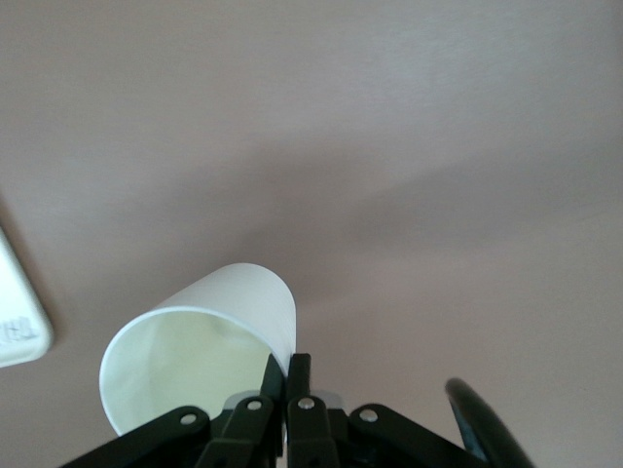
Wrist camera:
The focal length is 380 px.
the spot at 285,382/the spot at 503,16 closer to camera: The spot at 285,382
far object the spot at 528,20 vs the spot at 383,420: The spot at 528,20
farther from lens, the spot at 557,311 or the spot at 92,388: The spot at 92,388
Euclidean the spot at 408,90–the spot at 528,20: 0.10 m
